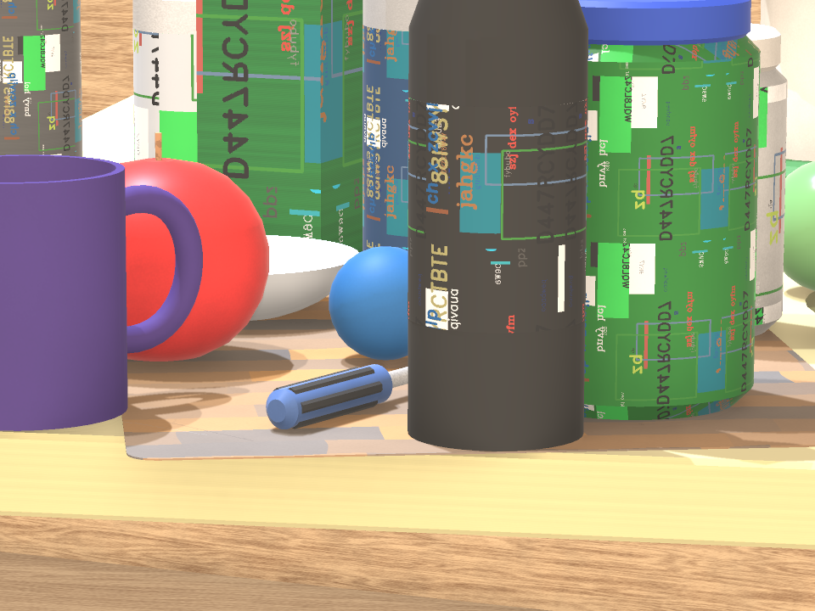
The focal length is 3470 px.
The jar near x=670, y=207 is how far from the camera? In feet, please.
3.9 ft

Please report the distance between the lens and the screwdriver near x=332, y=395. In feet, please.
3.9 ft

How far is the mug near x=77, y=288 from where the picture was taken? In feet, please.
3.9 ft

